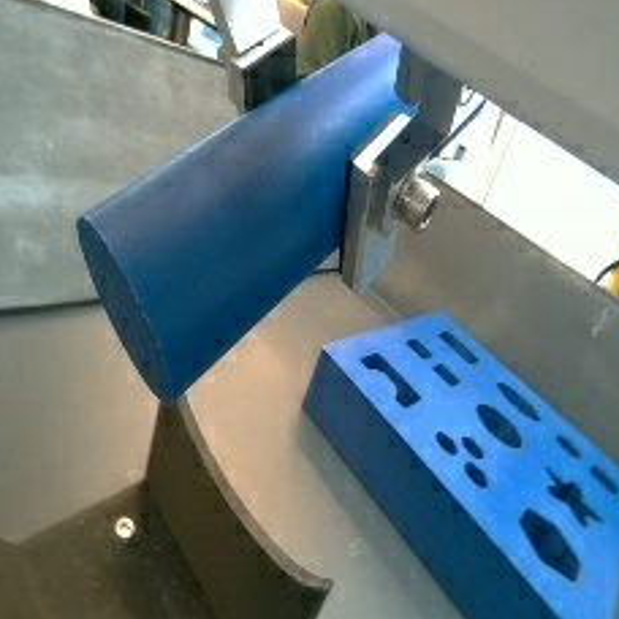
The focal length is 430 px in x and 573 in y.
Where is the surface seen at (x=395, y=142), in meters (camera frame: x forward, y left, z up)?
(0.119, -0.024, 0.035)

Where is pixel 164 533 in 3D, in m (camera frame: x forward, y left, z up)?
(0.237, 0.082, -0.095)

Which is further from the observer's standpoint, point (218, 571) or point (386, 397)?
point (386, 397)

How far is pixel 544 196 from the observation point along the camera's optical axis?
2.052 m

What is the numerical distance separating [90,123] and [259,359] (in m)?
0.225

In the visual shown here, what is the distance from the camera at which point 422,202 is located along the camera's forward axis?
0.117 meters

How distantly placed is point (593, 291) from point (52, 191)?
556mm

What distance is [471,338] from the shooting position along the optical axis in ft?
1.654

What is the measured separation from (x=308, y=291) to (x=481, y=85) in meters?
0.473

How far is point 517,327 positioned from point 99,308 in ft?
1.522

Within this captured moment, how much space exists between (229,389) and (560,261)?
403mm

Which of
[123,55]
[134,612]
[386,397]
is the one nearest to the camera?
[134,612]

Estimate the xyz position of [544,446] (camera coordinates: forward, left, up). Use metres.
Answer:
(0.391, -0.212, -0.093)

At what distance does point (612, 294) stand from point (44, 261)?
56.7 cm

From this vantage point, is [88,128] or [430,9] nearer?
[430,9]

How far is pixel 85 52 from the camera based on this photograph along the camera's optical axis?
382mm

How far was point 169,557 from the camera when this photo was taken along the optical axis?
0.229m

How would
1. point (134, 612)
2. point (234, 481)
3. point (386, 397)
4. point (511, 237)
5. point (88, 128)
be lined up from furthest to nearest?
point (511, 237)
point (88, 128)
point (386, 397)
point (234, 481)
point (134, 612)

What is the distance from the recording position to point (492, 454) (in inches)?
13.61

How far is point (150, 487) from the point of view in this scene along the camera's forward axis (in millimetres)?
250

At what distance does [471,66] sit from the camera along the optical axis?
0.071 metres

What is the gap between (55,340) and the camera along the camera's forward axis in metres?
0.312

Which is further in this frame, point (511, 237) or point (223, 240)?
point (511, 237)
